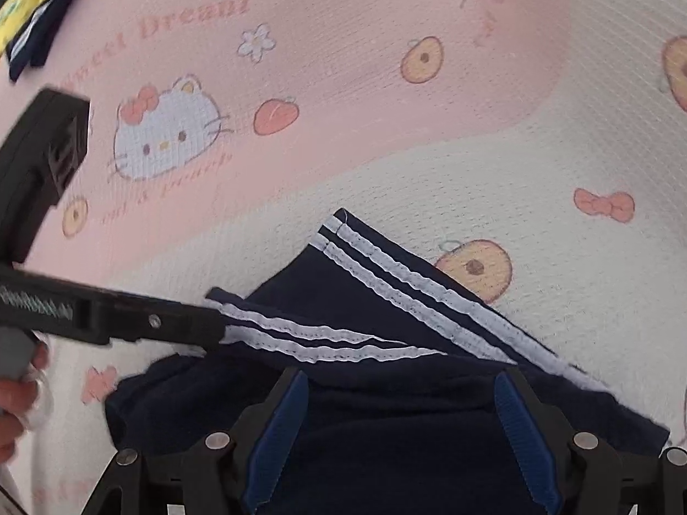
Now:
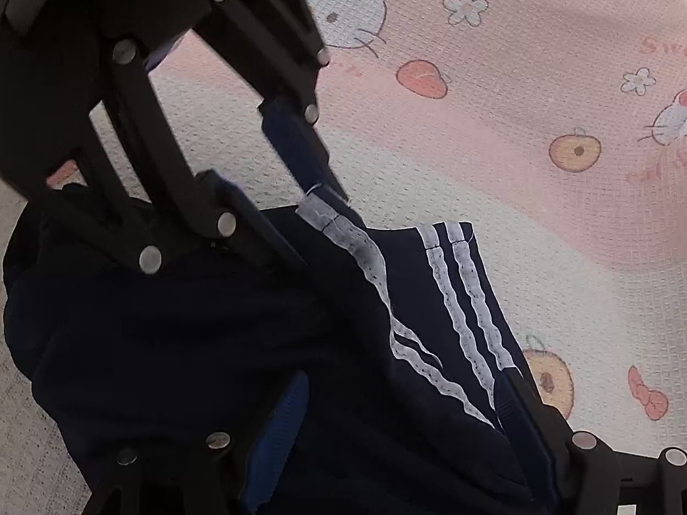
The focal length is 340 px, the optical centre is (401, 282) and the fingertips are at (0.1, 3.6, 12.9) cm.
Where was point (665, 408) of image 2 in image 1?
[631, 203]
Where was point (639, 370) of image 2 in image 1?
[587, 188]
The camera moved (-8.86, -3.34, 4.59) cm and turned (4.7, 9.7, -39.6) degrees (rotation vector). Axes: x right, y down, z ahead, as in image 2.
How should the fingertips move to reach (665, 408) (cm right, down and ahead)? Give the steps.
Match in image 1: (631, 203)
Lens distortion: too large to triangulate
Depth: about 22.1 cm
Right of the camera: about 23.8 cm
Down from the camera: about 11.4 cm
Offset = (right, down, depth) - fingertips = (23.8, 11.4, 22.1) - (0.1, 3.6, 12.9) = (23.7, 7.8, 9.2) cm
If I closed now, would that point be between the fingertips? no
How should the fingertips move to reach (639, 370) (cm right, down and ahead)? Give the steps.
Match in image 1: (587, 188)
Lens distortion: too large to triangulate
Depth: about 26.0 cm
Right of the camera: about 23.0 cm
Down from the camera: about 8.5 cm
Offset = (right, down, depth) - fingertips = (23.0, 8.5, 26.0) - (0.1, 3.6, 12.9) = (22.9, 4.9, 13.1) cm
If I closed now, would that point be between the fingertips? no
